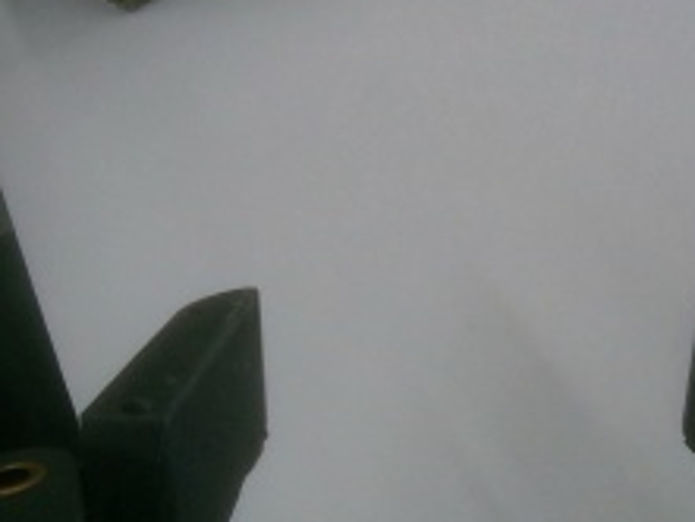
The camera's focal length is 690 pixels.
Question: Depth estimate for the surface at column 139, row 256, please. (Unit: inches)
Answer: 9.8 in

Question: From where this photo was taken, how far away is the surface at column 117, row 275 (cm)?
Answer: 24.7 cm

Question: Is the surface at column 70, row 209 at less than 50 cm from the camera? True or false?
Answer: true

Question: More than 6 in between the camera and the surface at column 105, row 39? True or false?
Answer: true

